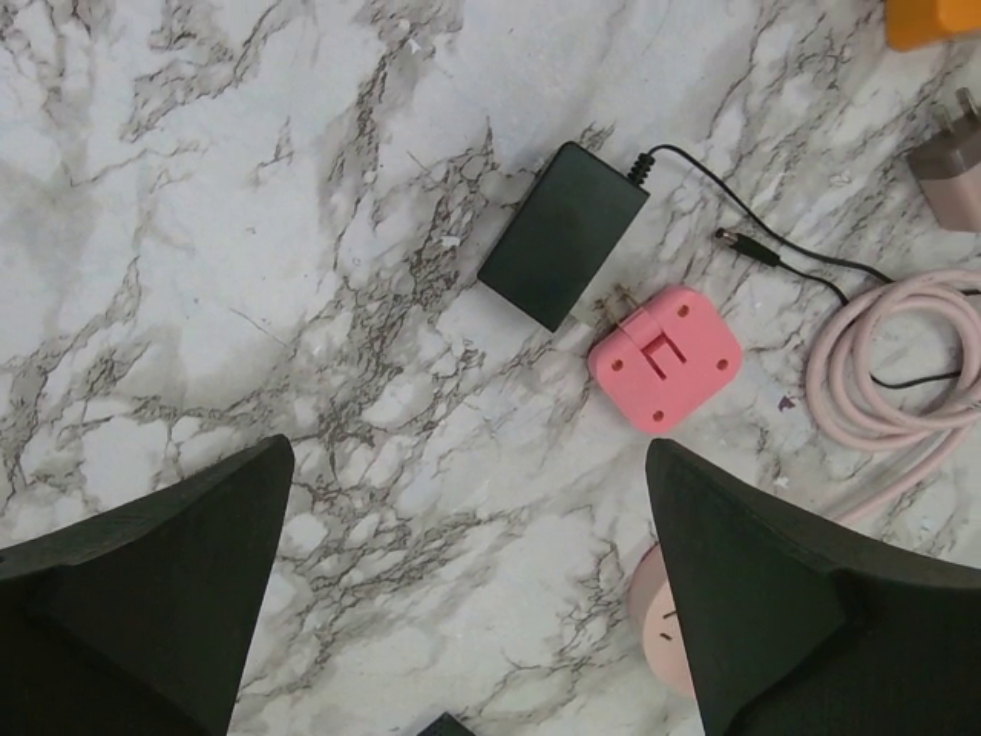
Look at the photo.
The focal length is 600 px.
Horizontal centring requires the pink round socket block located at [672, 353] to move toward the left.
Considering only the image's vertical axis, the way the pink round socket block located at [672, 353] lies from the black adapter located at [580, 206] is down.
